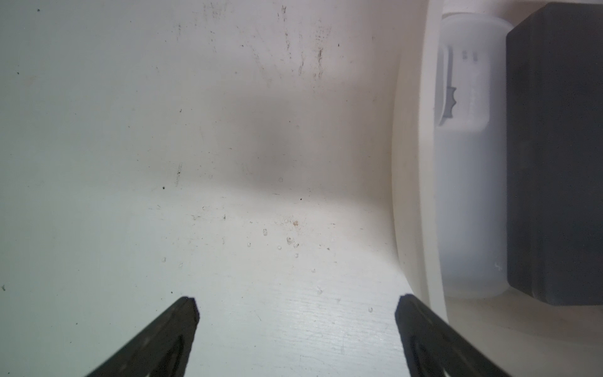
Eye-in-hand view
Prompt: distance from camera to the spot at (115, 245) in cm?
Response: 17.9 centimeters

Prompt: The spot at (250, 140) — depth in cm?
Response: 18.5 centimeters

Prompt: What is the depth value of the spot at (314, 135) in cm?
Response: 18.7 centimeters

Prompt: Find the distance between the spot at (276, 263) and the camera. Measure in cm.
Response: 18.4 centimeters

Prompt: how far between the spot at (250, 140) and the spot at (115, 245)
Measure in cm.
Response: 14.1 centimeters

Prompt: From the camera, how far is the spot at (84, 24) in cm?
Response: 18.1 centimeters

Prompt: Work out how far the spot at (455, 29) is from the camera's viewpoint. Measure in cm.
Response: 18.2 centimeters

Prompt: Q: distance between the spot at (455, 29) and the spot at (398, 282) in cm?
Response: 21.3 centimeters

